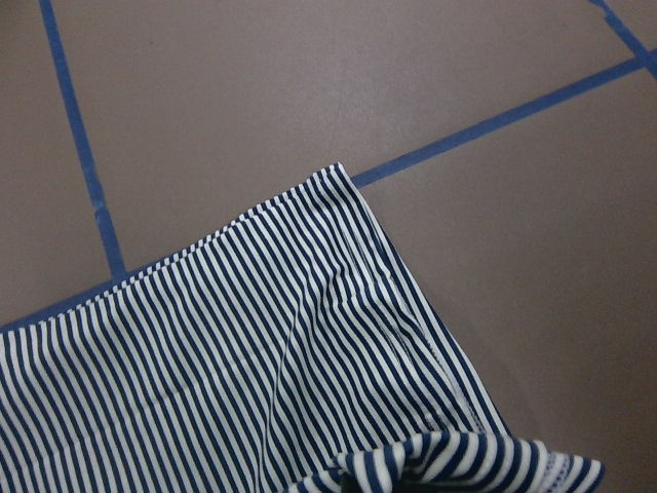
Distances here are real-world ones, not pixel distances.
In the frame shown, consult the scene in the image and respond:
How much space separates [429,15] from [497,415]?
291 mm

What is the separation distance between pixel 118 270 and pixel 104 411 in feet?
0.287

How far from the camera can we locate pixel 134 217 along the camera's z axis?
0.323 metres

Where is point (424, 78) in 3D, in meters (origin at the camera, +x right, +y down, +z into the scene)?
(0.069, -0.121, 0.346)

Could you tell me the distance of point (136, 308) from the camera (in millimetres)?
290

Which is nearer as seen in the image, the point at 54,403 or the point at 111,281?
the point at 54,403

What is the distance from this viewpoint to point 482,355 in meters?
0.272

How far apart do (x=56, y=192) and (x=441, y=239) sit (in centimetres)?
26.8

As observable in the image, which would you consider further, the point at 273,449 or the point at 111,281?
the point at 111,281

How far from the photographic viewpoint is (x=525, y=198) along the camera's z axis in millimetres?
305

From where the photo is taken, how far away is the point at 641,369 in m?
0.263

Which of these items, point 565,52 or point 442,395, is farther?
point 565,52

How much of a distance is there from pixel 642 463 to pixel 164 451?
0.255 meters

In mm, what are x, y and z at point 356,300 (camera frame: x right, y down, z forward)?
(16, 32, 275)

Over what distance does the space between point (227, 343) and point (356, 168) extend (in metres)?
0.142

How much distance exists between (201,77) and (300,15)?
93 mm

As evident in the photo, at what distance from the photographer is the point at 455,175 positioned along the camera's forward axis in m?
0.315

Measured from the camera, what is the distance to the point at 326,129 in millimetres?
336

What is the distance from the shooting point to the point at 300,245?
0.295 metres

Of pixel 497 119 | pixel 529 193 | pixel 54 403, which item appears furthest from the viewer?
pixel 497 119

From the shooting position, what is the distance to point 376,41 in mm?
362

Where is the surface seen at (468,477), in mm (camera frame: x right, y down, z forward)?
(58, 97, 198)

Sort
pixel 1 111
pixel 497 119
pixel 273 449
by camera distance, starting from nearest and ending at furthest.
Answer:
pixel 273 449, pixel 497 119, pixel 1 111
